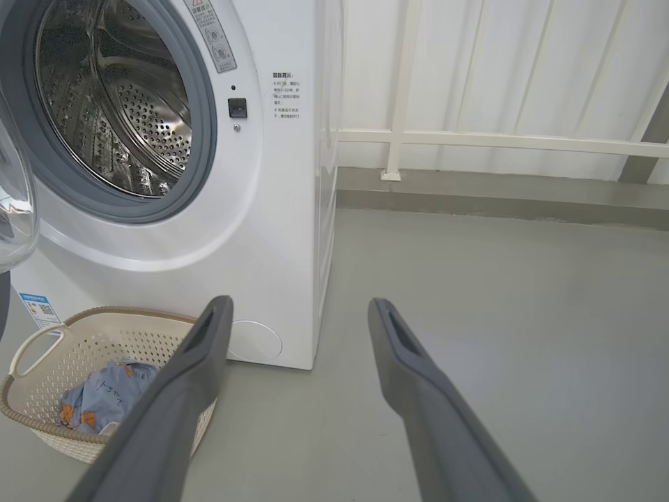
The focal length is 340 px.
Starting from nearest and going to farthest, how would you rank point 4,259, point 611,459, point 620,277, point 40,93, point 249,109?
point 4,259 → point 249,109 → point 40,93 → point 611,459 → point 620,277

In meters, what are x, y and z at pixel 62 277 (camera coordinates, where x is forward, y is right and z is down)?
(0.532, -0.466, 0.046)

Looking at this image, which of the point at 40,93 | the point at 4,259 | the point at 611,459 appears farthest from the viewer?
the point at 611,459

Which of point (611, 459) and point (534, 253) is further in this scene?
point (534, 253)

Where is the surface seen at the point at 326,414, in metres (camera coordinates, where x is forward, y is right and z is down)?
(0.558, -0.013, 0.264)

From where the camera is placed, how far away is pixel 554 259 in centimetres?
99.9

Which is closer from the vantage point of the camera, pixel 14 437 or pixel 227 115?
pixel 227 115

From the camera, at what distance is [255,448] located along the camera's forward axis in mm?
500

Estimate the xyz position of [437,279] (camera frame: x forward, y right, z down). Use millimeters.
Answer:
(890, 251, 70)

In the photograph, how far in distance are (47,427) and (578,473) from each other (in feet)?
2.304

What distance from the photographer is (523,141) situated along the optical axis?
1148 millimetres

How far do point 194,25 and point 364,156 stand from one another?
37.31 inches

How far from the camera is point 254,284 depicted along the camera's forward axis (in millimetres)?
498

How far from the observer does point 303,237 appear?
44.5 centimetres

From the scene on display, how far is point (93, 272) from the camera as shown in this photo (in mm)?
519

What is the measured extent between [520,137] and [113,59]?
1135 millimetres

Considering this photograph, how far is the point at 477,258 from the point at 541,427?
49.5 centimetres

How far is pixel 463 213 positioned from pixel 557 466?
2.657 feet

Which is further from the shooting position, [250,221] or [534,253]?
[534,253]

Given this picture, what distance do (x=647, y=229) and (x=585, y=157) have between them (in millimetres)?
302

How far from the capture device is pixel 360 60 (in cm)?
107.8

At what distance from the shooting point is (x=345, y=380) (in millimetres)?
615

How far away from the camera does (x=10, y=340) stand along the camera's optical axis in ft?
2.055
